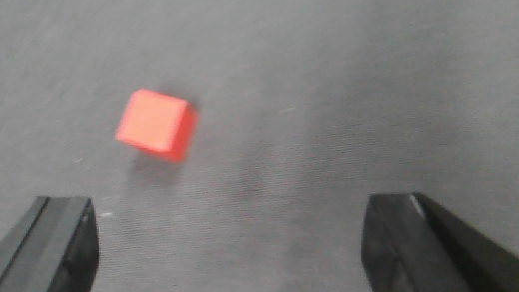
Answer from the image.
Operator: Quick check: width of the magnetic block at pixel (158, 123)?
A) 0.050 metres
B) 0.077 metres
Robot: A
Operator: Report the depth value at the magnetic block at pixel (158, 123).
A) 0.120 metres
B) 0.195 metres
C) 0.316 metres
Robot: C
